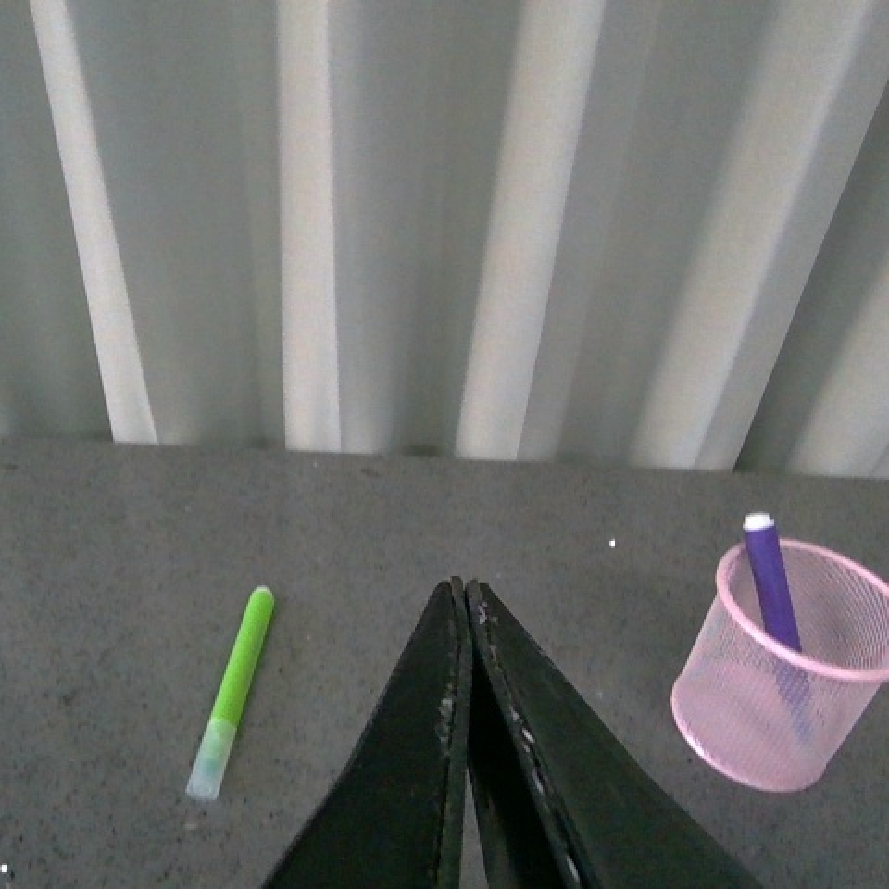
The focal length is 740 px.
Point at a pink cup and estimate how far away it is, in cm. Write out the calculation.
Location: (765, 712)
Edge pixels: (698, 752), (856, 565)
Apparent span = √((856 - 698)² + (752 - 565)²) = 245 px
Real span ≈ 12.6 cm
Depth = focal length · real span / apparent span = 740 · 12.6 / 245 = 38.1 cm
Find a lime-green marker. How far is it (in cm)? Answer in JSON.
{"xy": [210, 763], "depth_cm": 35.8}
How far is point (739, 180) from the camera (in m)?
0.51
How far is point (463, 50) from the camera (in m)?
0.48
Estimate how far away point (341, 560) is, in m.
0.51
